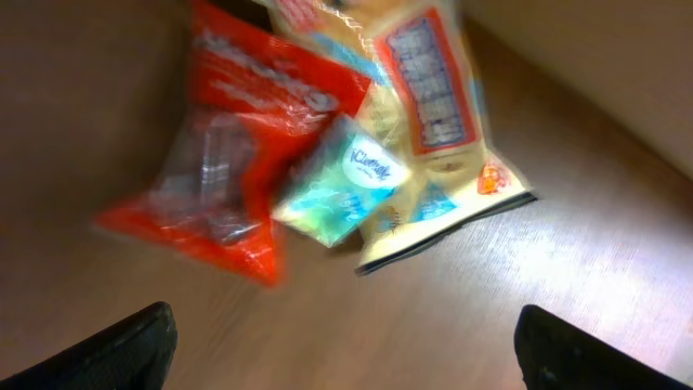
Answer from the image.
> hand lined up w/ the red plastic snack packet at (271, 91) to within 30 mm? Write 1 for yes and 0 for no.
0
> What forward advance puts the fingertips level with the red plastic snack packet? Roughly is fine. Answer in a sentence.
Along the gripper's pointing direction, the red plastic snack packet lies ahead of the fingertips by 124 mm.
